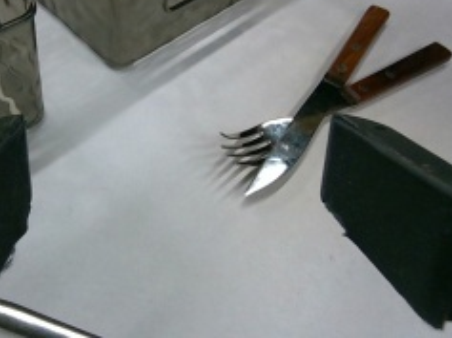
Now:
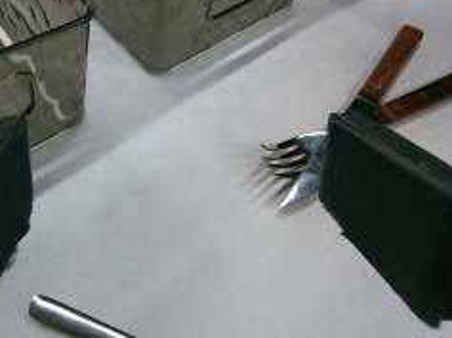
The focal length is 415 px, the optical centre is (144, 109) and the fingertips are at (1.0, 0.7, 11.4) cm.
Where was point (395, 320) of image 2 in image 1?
[361, 302]
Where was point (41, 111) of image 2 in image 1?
out of view
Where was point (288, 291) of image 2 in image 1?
[253, 279]
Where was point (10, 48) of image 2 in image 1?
out of view
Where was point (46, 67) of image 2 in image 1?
out of view
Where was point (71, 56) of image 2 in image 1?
[21, 54]
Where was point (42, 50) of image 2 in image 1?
out of view
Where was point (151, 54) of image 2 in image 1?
[112, 49]
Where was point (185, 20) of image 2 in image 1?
[142, 13]
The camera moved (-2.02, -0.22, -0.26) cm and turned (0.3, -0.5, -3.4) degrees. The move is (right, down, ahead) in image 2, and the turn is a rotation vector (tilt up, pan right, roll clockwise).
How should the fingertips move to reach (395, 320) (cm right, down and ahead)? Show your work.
In image 1: (361, 302)
Lens distortion: small
With the camera's turn undone = (361, 302) rotated by (-0.3, 0.5, 3.4) degrees = (354, 318)
Disparity in x = 354 - 395 = -41 px
Pixels from centre = 354 - 144 = 210 px
Depth = (focal length * move right - pixels from centre * move ahead) / disparity = (415 * (-2.02) - 210 * (-0.26)) / (-41) = (-838.3 - (-54.6)) / (-41) = -783.7 / (-41) = 19.1 cm
Right of the camera ~ 11.7 cm
Down from the camera ~ 9.8 cm
Offset = (right, down, depth) - fingertips = (11.7, 9.8, 19.1) - (1.0, 0.7, 11.4) = (10.7, 9.1, 7.7) cm
Would the fingertips close on that exact spot? no
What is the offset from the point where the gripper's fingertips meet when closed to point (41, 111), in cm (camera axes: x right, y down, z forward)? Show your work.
In image 1: out of view, so can't triangulate
Depth ~ 20.1 cm
Right of the camera = (x - centre x) * depth / focal length = (41 - 144) * 20.1 / 415 = -5.0 cm
Down from the camera = (y - centre y) * depth / focal length = (111 - 109) * 20.1 / 415 = 0.1 cm
Offset = (right, down, depth) - fingertips = (-5.0, 0.1, 20.1) - (1.0, 0.7, 11.4) = (-6.0, -0.6, 8.7) cm
Would the fingertips close on that exact spot? no
